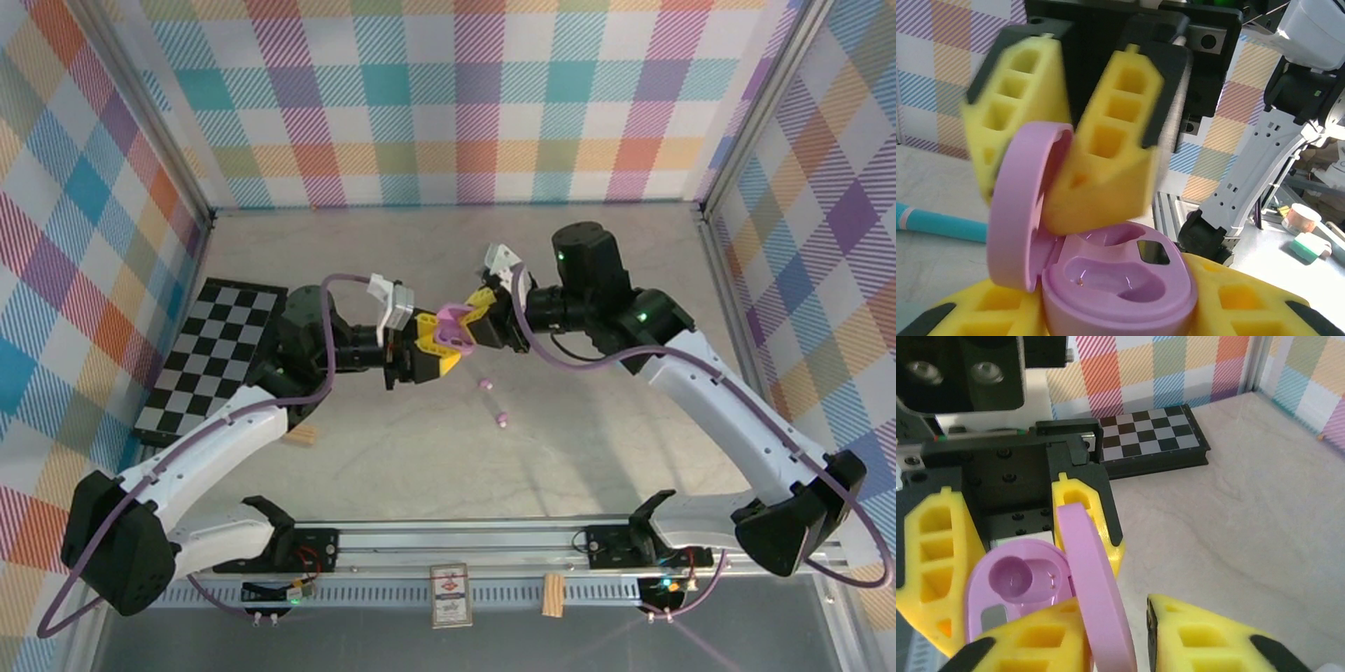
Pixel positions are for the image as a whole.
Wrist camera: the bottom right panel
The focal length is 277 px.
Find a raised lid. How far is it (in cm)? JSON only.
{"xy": [1096, 595], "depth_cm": 6.2}
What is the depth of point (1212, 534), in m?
0.480
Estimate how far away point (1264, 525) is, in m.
0.479
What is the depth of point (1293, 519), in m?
0.481
